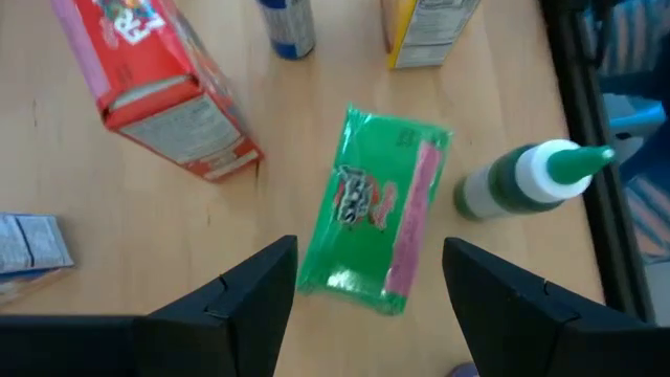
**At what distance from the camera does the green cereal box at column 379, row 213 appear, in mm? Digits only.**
115

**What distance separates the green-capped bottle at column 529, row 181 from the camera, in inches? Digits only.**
6.0

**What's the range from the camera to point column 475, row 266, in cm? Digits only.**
8.4

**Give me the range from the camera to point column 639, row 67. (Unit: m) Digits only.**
0.580

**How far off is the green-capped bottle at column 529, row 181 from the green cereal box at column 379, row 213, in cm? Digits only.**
8.3

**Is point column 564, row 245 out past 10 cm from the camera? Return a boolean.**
True

